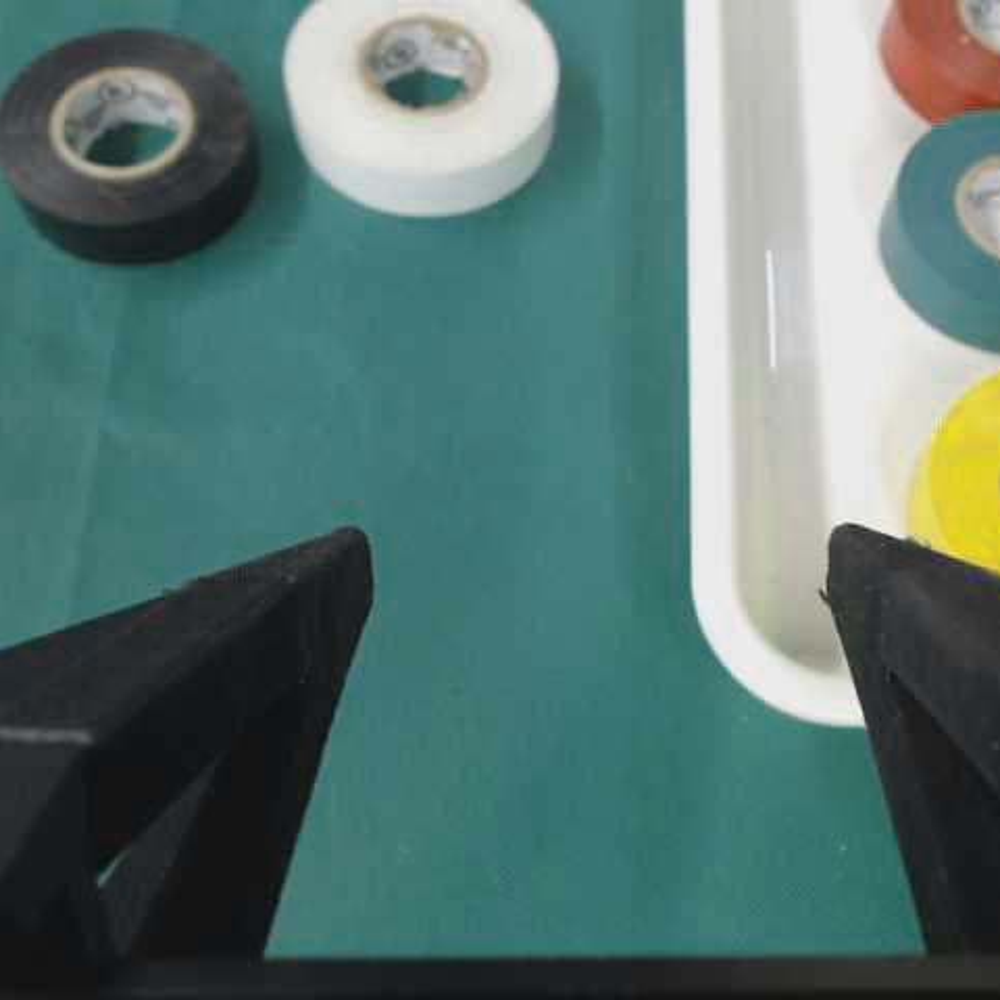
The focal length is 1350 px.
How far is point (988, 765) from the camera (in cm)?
10.5
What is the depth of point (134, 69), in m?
0.36
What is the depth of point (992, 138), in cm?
36.8
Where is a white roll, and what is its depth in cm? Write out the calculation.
Position in the image: (453, 157)
Endpoints: (290, 108), (555, 108)
Size in pixels = 555 − 290 = 265 px
True size ≈ 7.0 cm
Distance from the camera = focal length × true size ÷ size in pixels = 1350 × 7.0 ÷ 265 = 35.7 cm
